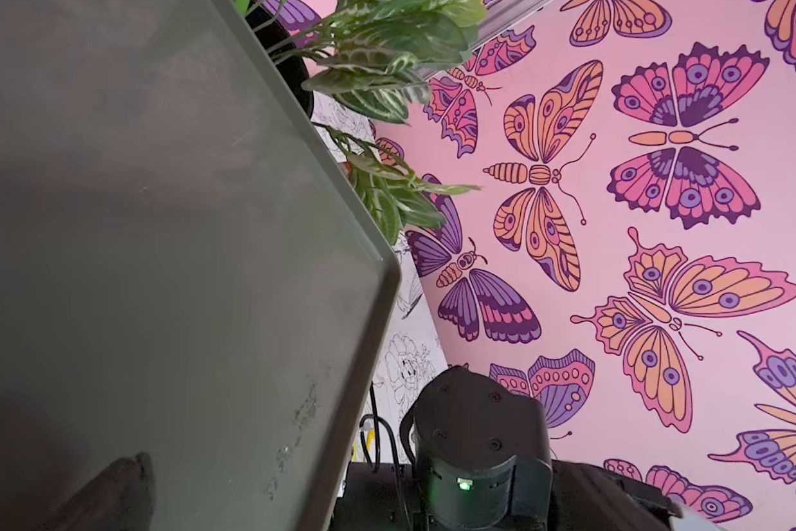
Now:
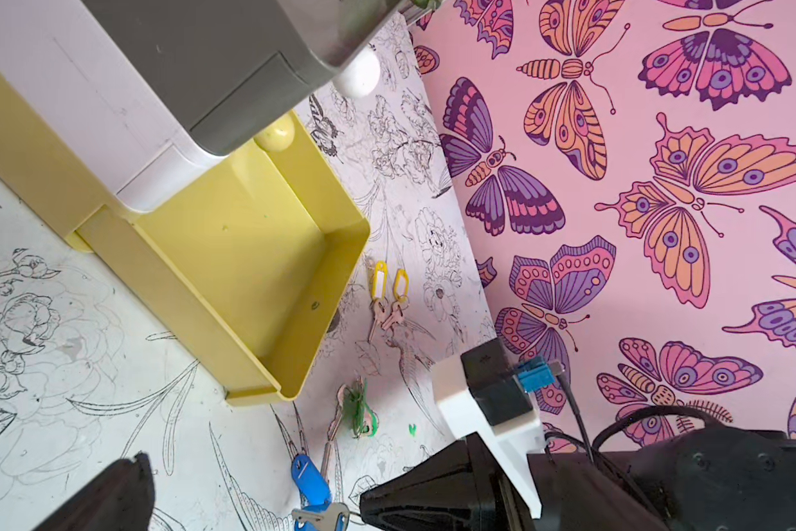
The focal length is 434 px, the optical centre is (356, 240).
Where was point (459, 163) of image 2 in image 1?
[429, 262]
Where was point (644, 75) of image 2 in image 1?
[613, 187]
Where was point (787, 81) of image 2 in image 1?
[756, 205]
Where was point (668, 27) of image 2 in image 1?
[634, 141]
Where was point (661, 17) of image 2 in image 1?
[626, 130]
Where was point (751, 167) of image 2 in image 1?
[727, 290]
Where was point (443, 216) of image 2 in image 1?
[413, 336]
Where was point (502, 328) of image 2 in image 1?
hidden
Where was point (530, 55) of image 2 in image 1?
[496, 157]
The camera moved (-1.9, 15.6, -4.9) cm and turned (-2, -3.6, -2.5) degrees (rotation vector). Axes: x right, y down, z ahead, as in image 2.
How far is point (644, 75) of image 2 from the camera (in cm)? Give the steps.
Same point in image 1: (613, 187)
Lens distortion: small, but non-square pixels can throw off triangulation
Depth ≈ 64.8 cm
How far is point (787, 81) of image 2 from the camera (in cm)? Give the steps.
Same point in image 1: (756, 205)
Lens distortion: small, but non-square pixels can throw off triangulation
Depth ≈ 55.9 cm
